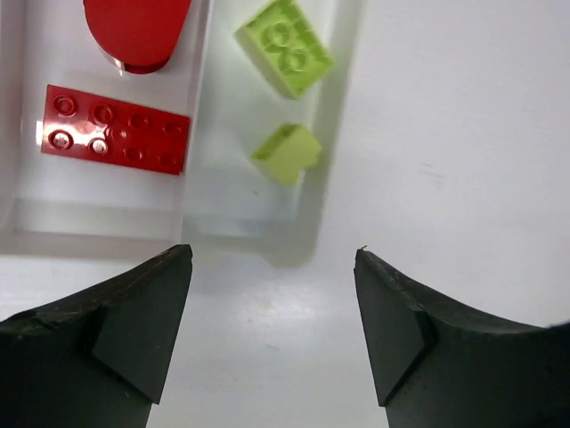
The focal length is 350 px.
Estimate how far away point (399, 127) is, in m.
0.264
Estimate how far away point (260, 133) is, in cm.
22.3
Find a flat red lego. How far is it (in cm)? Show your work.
Position in the image: (117, 129)
Edges: (109, 163), (120, 101)
Size in the image = √((120 - 109)² + (163 - 101)²) = 63 px
Real size ≈ 3.1 cm
Distance = focal length · real size / size in the image = 350 · 3.1 / 63 = 17.2 cm
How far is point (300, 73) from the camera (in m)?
0.203
